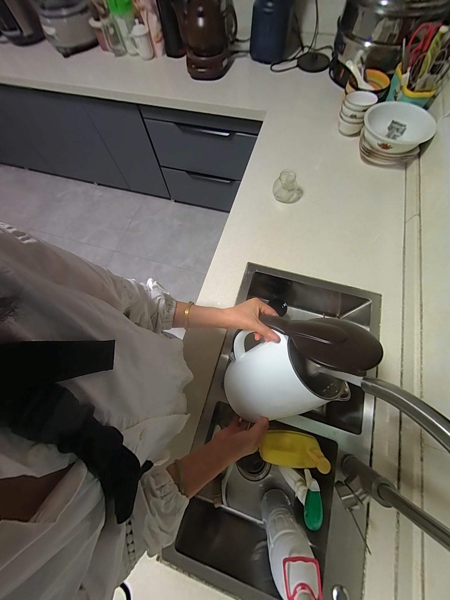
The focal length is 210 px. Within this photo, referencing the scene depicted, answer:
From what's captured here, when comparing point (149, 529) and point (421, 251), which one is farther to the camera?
point (421, 251)

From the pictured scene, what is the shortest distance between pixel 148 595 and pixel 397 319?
86.1 centimetres

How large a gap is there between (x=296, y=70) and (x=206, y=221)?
0.937 meters

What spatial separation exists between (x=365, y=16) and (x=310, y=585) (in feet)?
5.542

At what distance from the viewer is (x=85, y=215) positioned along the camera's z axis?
5.590ft

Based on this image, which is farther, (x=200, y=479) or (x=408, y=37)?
(x=408, y=37)

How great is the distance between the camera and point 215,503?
58.4 cm

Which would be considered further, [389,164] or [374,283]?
[389,164]

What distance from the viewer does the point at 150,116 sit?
1.103m

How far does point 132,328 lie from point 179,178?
4.941 feet

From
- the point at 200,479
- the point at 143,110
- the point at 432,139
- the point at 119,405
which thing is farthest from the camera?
the point at 143,110

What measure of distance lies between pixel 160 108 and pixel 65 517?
4.720 feet

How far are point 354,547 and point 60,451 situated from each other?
2.029 feet

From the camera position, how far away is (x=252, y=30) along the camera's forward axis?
3.371 feet

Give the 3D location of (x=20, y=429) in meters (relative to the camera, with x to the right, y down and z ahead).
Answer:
(-0.145, 0.092, 0.146)

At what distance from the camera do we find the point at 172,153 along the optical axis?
131.2 cm

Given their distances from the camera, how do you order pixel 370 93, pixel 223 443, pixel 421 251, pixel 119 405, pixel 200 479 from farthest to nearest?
pixel 370 93
pixel 421 251
pixel 223 443
pixel 200 479
pixel 119 405

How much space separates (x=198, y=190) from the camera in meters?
1.524

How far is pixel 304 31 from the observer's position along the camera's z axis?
1029mm

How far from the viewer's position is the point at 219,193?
4.851 feet

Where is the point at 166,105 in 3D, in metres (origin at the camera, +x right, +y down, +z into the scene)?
(-0.287, -0.948, 1.004)

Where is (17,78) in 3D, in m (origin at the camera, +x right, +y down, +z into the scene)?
(-1.065, -1.134, 1.058)

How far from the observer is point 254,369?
1.498ft
